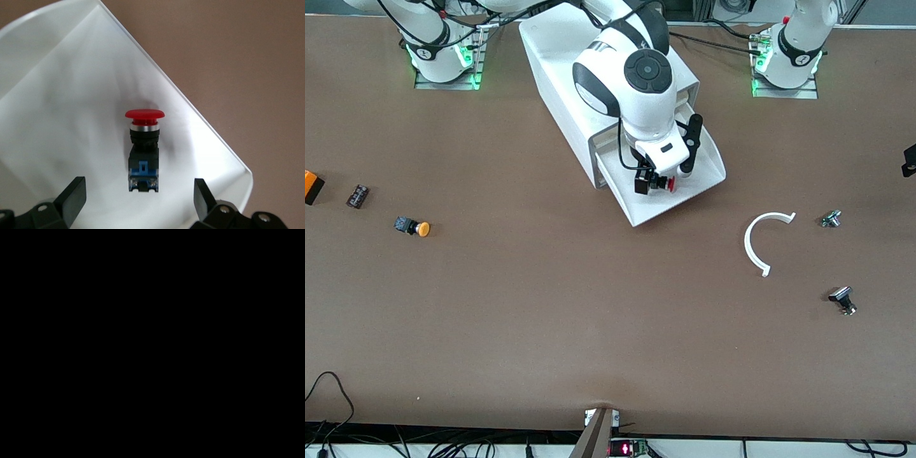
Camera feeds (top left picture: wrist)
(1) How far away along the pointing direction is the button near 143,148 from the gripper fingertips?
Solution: 1.7 cm
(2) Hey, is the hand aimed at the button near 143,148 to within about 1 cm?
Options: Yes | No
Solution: No
